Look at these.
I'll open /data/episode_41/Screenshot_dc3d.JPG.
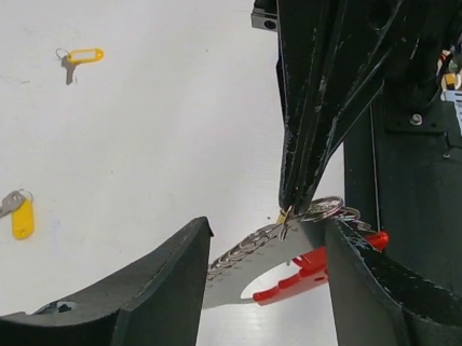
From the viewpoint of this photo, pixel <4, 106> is 556 mm away.
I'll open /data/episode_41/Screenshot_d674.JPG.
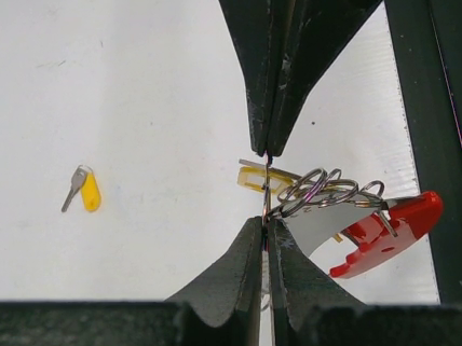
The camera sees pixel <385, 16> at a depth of 373 mm.
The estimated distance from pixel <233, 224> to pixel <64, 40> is 385 mm.
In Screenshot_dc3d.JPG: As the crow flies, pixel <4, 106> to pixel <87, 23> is 171 mm.
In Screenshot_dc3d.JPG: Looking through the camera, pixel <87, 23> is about 631 mm away.
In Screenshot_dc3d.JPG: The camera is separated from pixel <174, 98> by 538 mm.
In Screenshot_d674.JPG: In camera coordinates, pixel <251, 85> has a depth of 127 mm.
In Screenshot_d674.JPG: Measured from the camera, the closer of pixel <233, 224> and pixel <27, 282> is pixel <233, 224>.
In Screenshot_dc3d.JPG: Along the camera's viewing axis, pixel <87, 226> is 453 mm out.
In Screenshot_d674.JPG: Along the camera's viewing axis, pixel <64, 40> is 596 mm out.
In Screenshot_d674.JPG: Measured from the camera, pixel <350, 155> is 349 mm away.
